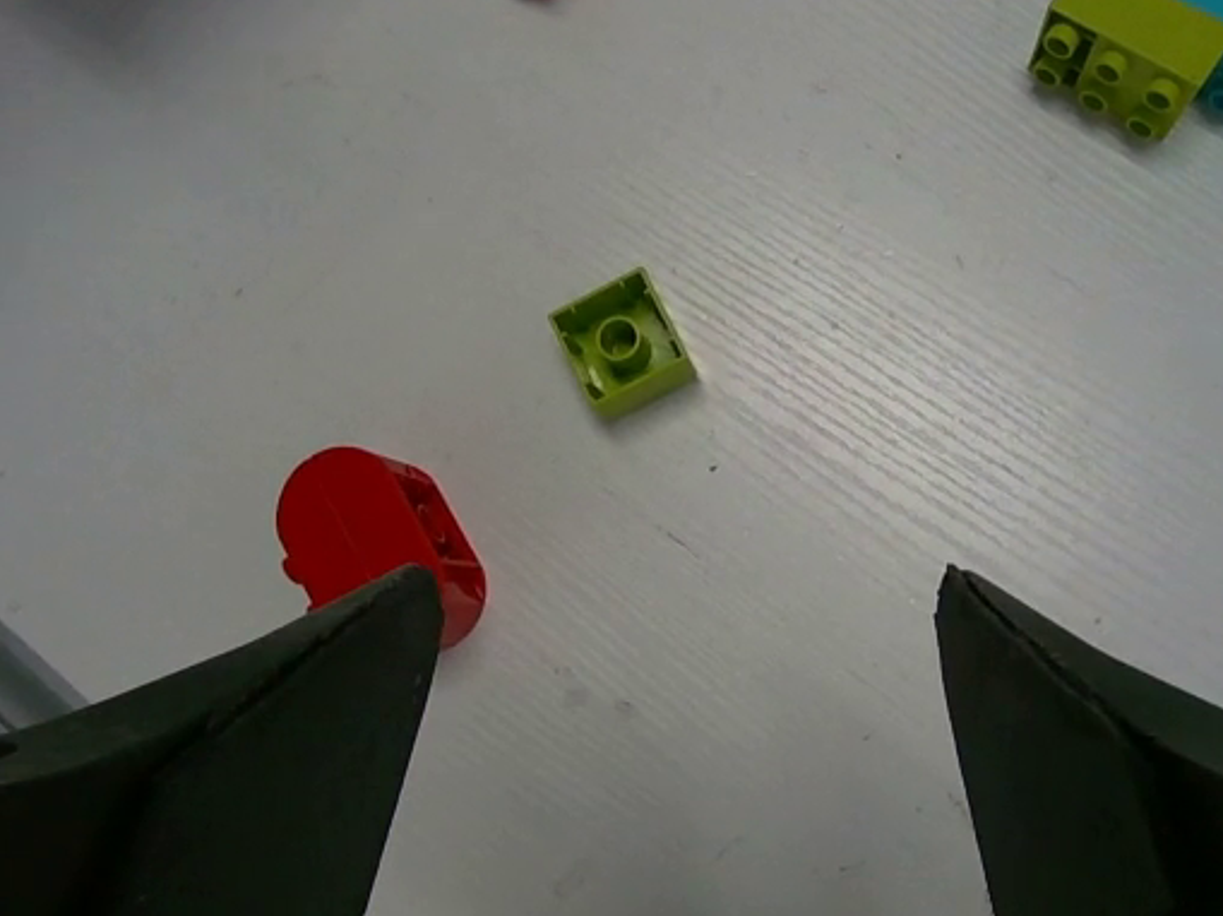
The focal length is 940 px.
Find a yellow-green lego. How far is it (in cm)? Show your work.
Position in the image: (1135, 51)
Opposite edges: (1051, 9), (1197, 89)
Apparent size = sqrt((1197 - 1051)^2 + (89 - 9)^2) = 166 px
Real size ≈ 4.6 cm
Depth = focal length * real size / apparent size = 940 * 4.6 / 166 = 26.0 cm
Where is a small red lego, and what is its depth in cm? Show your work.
Position in the image: (359, 515)
Opposite edges: (278, 510), (485, 573)
Apparent size = sqrt((485 - 278)^2 + (573 - 510)^2) = 216 px
Real size ≈ 6.1 cm
Depth = focal length * real size / apparent size = 940 * 6.1 / 216 = 26.5 cm
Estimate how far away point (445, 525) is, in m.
0.288
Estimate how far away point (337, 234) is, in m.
0.312
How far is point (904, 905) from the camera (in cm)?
26.4
